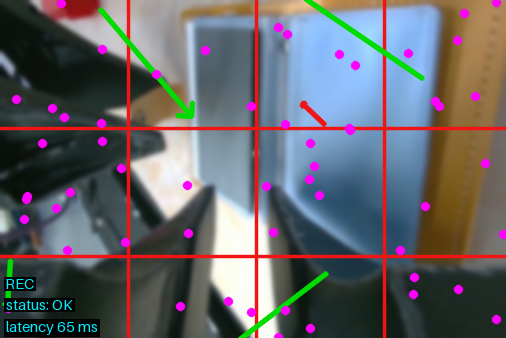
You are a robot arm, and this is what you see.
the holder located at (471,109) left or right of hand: right
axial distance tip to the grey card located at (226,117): 3.9 centimeters
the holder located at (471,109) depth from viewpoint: 9.6 centimeters
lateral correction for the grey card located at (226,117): 0.8 centimeters to the left
